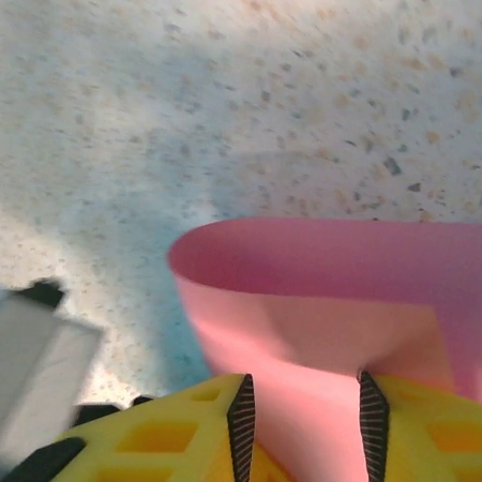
Input: Forward distance along the tool axis, fingertips to the pink sheet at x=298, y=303?
Output: Estimated 0.033 m.
